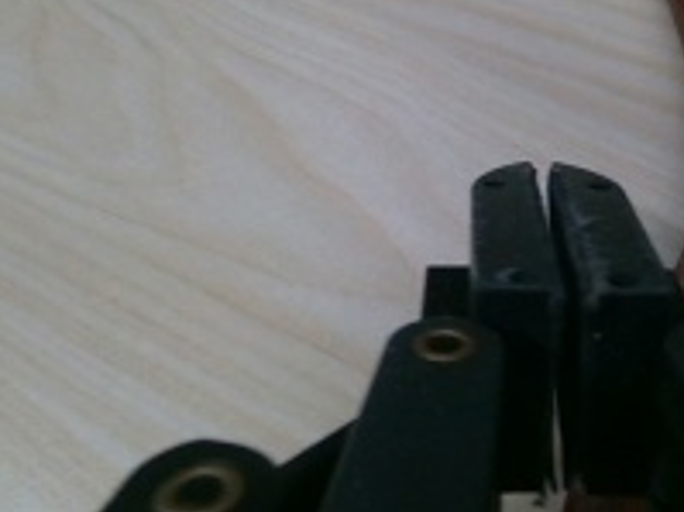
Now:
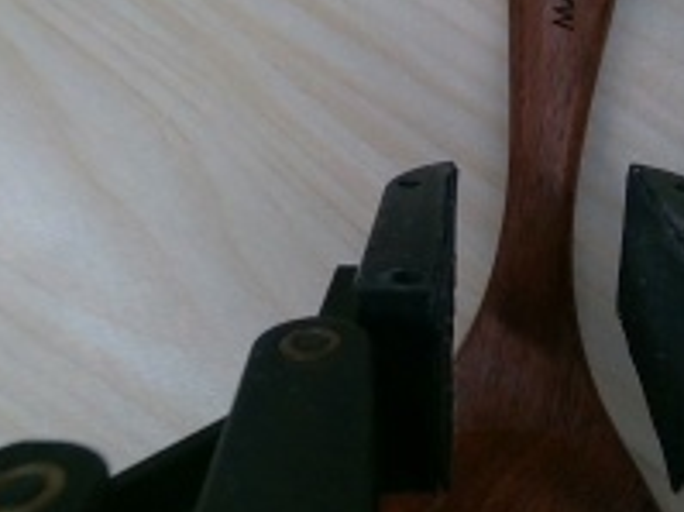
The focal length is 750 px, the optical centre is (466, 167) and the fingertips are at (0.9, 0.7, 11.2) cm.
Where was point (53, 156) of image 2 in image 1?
[267, 157]
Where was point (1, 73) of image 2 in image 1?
[222, 102]
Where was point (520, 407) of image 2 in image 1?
out of view
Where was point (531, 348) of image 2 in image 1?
out of view
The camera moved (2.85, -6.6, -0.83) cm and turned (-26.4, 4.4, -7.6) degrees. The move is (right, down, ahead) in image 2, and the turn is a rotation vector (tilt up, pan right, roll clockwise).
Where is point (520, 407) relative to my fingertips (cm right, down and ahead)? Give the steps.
In image 1: out of view, so can't triangulate
Depth by eye ≈ 11.1 cm
Right of the camera = (x - centre x) · depth / focal length = (520 - 466) · 11.1 / 750 = 0.8 cm
Down from the camera = (y - centre y) · depth / focal length = (407 - 167) · 11.1 / 750 = 3.6 cm
Offset = (right, down, depth) - fingertips = (0.8, 3.6, 11.1) - (0.9, 0.7, 11.2) = (-0.1, 2.9, -0.1) cm
Would the fingertips close on that exact spot? no
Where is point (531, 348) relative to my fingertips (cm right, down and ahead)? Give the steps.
In image 1: out of view, so can't triangulate
Depth by eye ≈ 11.2 cm
Right of the camera = (x - centre x) · depth / focal length = (531 - 466) · 11.2 / 750 = 1.0 cm
Down from the camera = (y - centre y) · depth / focal length = (348 - 167) · 11.2 / 750 = 2.7 cm
Offset = (right, down, depth) - fingertips = (1.0, 2.7, 11.2) - (0.9, 0.7, 11.2) = (0.1, 2.0, 0.0) cm
Would the fingertips close on that exact spot? no
